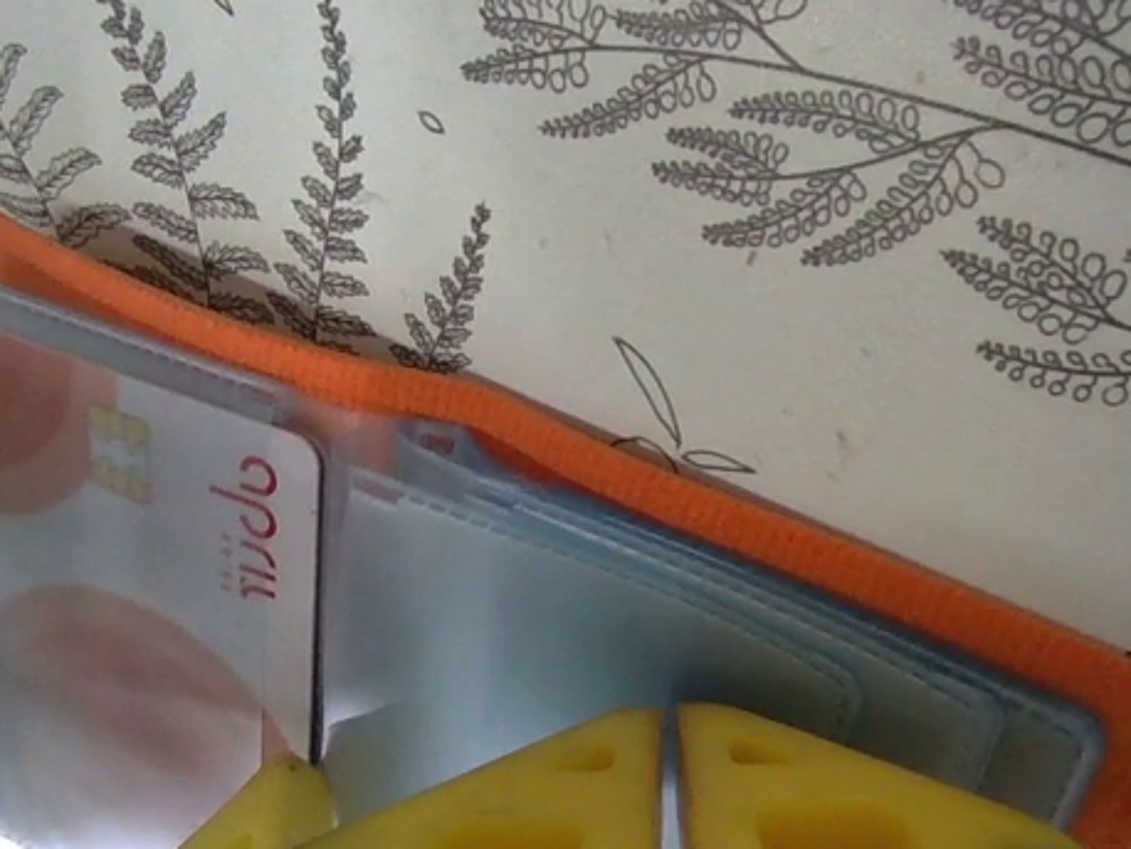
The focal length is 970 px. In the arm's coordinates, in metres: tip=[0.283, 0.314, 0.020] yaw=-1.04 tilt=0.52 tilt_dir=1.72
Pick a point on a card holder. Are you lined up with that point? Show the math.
Card holder: pixel (522, 581)
Spot straight below the gripper: (707, 708)
Error right in the picture: about -0.017 m
Error up in the picture: about 0.015 m
Picture right, in the arm's axes = (cos(yaw), sin(yaw)) = (cos(-1.04), sin(-1.04)) = (0.506, -0.862)
Picture up, in the arm's axes = (-sin(yaw), cos(yaw)) = (0.862, 0.506)
Move = error right * picture right + error up * picture up = -0.017 * (0.506, -0.862) + 0.015 * (0.862, 0.506) = (0.004, 0.022) m
Target = tip + move = (0.283, 0.314) + (0.004, 0.022) = (0.287, 0.336) m
Distance to move = sqrt(0.004^2 + 0.022^2) = 0.022 m
Lined up (within 0.02 m)? 0.022 >= 0.02, so no
